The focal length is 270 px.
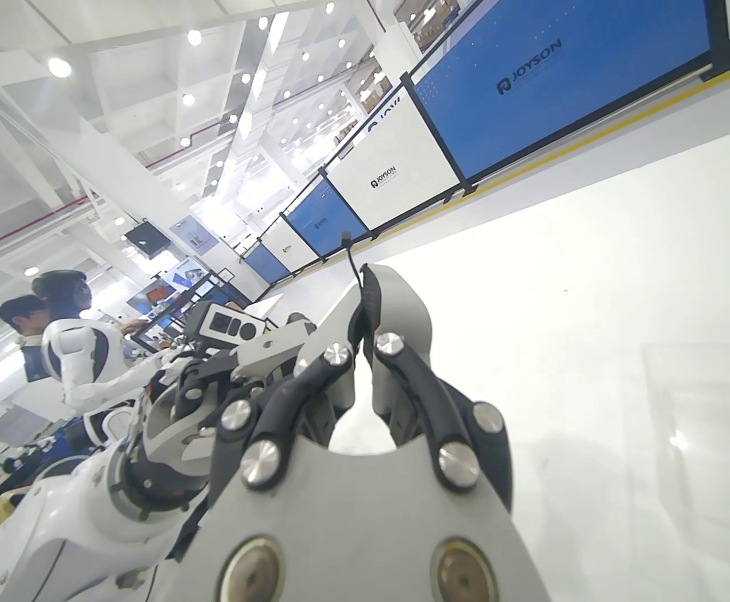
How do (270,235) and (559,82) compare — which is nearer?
(559,82)

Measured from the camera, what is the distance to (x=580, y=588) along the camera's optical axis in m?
0.137

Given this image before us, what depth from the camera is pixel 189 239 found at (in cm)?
409.9

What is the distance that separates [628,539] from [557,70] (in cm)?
230.3

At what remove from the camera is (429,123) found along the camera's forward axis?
2.047 metres

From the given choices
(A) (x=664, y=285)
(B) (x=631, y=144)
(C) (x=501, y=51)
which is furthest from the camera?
(C) (x=501, y=51)

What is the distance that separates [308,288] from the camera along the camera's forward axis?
10.297 feet

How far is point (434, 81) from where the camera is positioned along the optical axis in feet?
6.080

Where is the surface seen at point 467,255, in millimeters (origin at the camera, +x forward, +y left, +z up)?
(463, -178, 64)

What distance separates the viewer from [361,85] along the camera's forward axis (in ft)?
20.586

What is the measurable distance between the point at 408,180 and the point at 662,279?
2469 millimetres

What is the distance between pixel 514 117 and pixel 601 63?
473 millimetres

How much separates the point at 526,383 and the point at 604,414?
0.058m

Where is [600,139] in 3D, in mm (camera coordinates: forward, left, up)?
(1515, -1373, 902)

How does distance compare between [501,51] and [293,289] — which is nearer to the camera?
[501,51]

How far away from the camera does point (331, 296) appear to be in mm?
2469

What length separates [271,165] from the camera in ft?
20.059

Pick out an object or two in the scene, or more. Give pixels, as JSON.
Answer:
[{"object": "zip tie", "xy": [351, 257]}]
